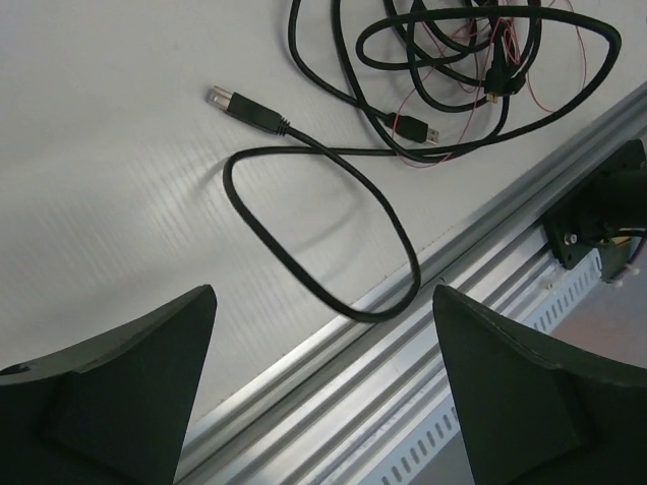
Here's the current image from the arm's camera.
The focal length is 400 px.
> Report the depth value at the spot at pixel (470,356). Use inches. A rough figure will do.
4 in from the camera.
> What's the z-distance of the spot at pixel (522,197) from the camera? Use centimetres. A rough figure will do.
Depth: 40 cm.
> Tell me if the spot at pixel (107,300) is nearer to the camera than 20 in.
Yep.
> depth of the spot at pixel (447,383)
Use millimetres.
Roughly 355 mm.
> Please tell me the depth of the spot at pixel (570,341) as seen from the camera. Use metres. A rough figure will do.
That's 0.45 m.
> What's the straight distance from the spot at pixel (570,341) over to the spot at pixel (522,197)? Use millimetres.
Best guess: 185 mm.
